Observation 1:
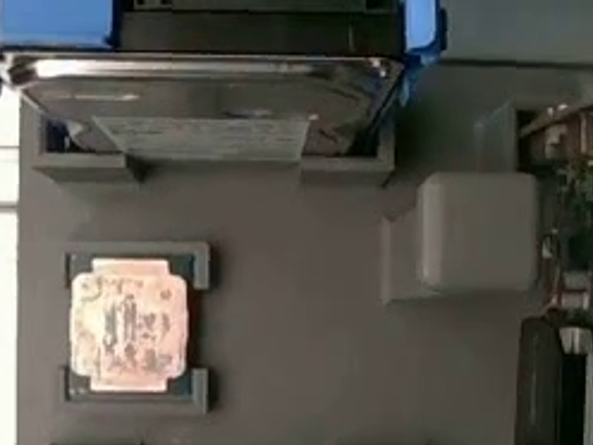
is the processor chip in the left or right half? Left
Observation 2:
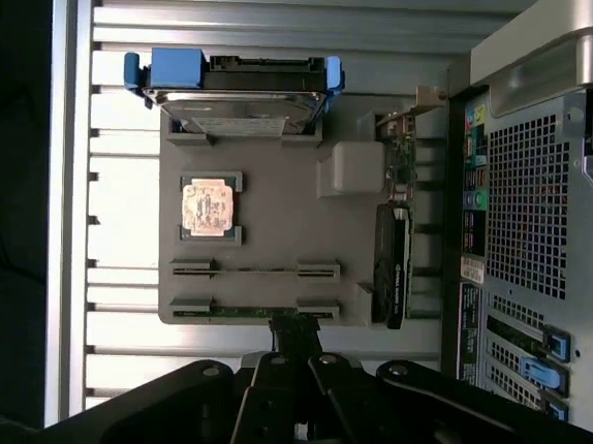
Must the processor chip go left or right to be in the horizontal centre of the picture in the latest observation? Right
